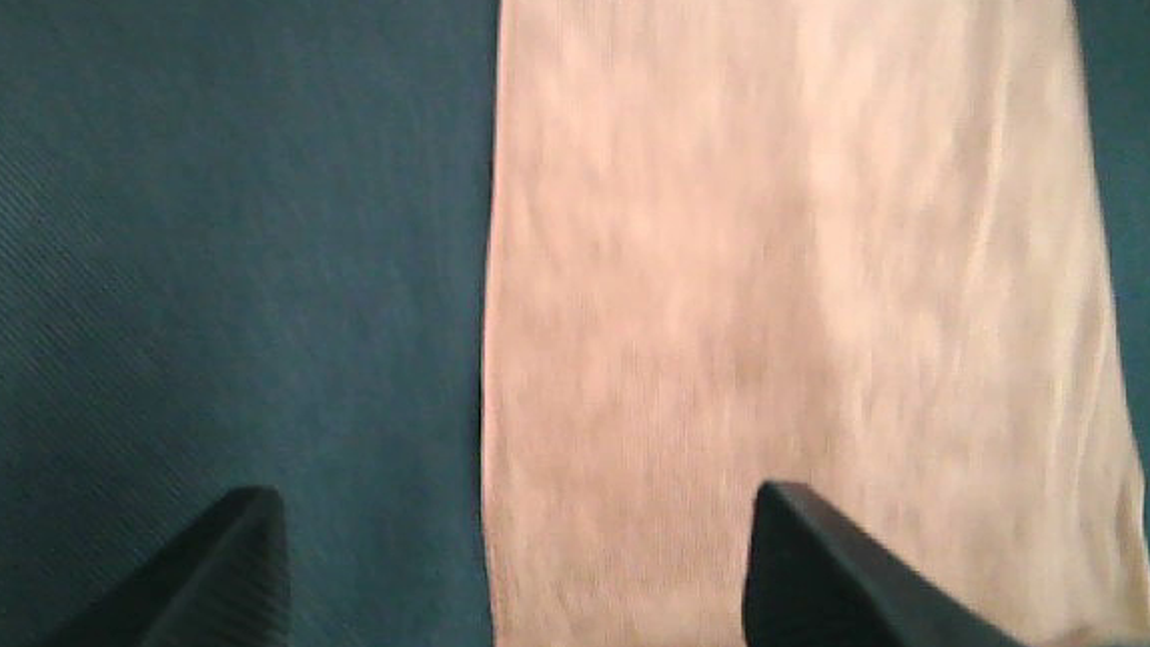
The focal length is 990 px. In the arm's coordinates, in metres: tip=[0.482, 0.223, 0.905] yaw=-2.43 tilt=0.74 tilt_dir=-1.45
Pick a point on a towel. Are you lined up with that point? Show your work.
Towel: pixel (782, 261)
Spot straight below the gripper: (214, 541)
Gap right in the image ≈ 0.210 m
Gap up in the image ≈ 0.108 m
Image right, in the arm's axes = (cos(yaw), sin(yaw)) = (cos(-2.43), sin(-2.43)) = (-0.757, -0.653)
Image up, in the arm's axes = (-sin(yaw), cos(yaw)) = (0.653, -0.757)
Move = gap right × image right + gap up × image up = 0.210 × (-0.757, -0.653) + 0.108 × (0.653, -0.757) = (-0.088, -0.219) m
New position = tip + move = (0.482, 0.223) + (-0.088, -0.219) = (0.394, 0.004) m
Distance to move = √((-0.088)² + (-0.219)²) = 0.236 m
Lined up (within 0.02 m)? 0.236 ≥ 0.02, so no
